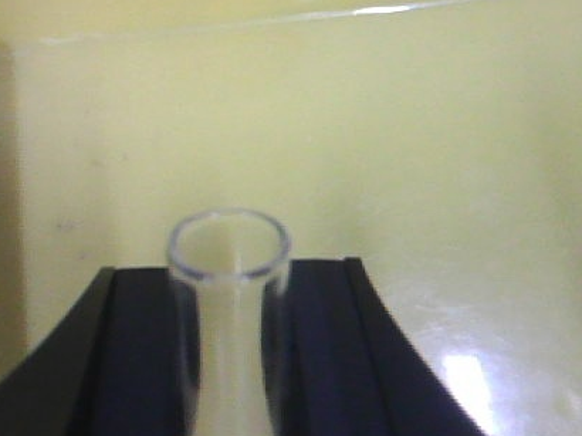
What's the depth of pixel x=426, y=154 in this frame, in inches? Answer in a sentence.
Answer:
Measured from the camera, pixel x=426, y=154 is 8.0 inches away.
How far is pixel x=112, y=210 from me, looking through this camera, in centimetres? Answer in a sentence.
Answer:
Pixel x=112, y=210 is at a depth of 19.3 centimetres.
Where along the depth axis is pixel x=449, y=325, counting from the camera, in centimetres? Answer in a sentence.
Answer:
The camera is separated from pixel x=449, y=325 by 19.9 centimetres.
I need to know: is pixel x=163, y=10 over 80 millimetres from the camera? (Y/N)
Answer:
Y
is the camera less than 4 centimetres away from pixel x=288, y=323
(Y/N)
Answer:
N
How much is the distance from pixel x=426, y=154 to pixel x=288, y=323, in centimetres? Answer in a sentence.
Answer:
The actual distance between pixel x=426, y=154 and pixel x=288, y=323 is close to 11.9 centimetres.
